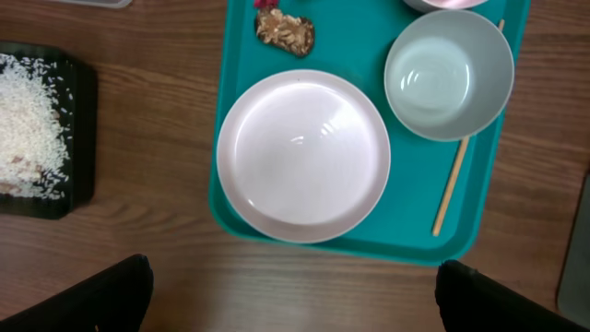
Input: which way does the teal tray located at (359, 26) need to move to get to the black tray located at (76, 73)? left or right? Return JSON.
Output: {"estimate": "left"}
Input: In image coordinates, must the plate located at (304, 158) move up or down to reach the teal tray located at (359, 26)? Return JSON.
Output: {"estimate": "up"}
Input: Determine if the black tray located at (76, 73) sits right or left of the plate located at (304, 158) in the picture. Return JSON.
Output: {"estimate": "left"}
Input: The black tray located at (76, 73) doesn't move. Which direction in the frame, up or down, does the plate located at (304, 158) have to travel to reach it? Return JSON.
Output: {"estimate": "up"}
